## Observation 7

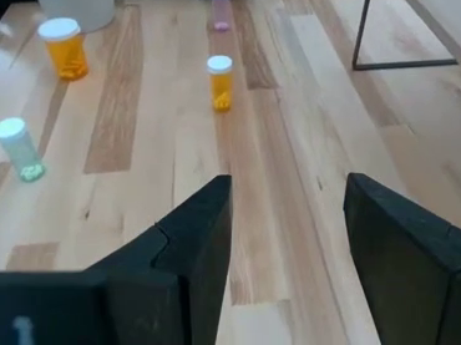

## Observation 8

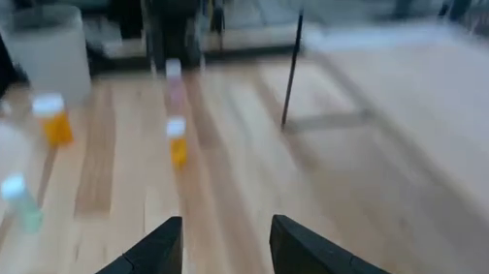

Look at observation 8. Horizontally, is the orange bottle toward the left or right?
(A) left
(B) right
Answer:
(A)
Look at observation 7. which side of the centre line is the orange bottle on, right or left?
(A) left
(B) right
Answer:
(A)
